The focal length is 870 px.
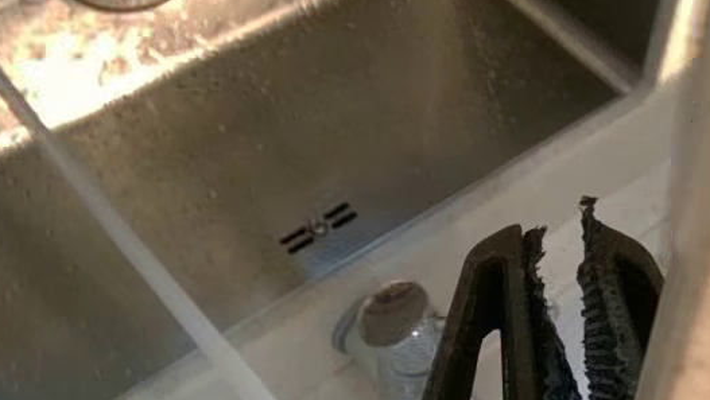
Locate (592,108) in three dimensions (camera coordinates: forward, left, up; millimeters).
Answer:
(610, -168, 65)

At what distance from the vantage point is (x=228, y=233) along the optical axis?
56.2 centimetres

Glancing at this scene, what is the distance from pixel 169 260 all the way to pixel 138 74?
0.15 metres

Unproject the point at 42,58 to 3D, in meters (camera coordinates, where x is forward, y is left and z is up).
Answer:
(0.586, 0.192, 0.086)

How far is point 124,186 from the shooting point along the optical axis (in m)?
0.59

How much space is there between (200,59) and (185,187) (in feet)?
0.36

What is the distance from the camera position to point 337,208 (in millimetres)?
568

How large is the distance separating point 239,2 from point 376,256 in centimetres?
21.9

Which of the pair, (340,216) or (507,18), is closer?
(340,216)

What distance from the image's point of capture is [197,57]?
646 mm

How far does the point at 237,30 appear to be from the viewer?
65.3 cm

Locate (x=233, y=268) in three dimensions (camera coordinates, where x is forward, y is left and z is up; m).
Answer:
(0.546, 0.073, -0.043)

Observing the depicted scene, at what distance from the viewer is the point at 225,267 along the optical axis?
54.7 centimetres

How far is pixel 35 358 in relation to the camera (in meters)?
0.52

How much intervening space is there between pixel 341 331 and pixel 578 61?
0.27m

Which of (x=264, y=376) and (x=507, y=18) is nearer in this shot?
(x=264, y=376)

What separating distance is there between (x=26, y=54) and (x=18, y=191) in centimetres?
8.6

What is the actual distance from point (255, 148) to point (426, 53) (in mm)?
147

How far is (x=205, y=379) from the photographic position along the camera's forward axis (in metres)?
0.51

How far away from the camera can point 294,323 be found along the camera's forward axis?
0.53m
